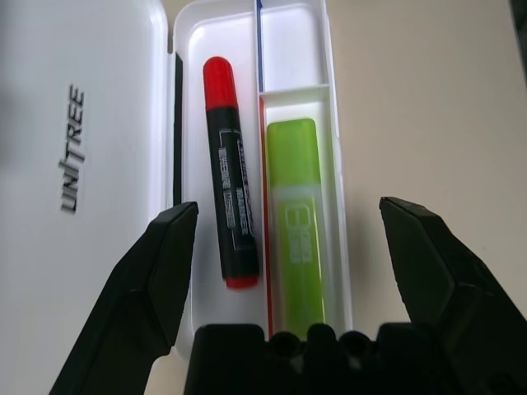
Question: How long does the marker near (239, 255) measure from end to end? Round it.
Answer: Looks like 12 cm.

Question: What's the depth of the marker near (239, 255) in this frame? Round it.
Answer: It's about 15 cm away.

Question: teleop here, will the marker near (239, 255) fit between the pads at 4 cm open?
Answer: yep

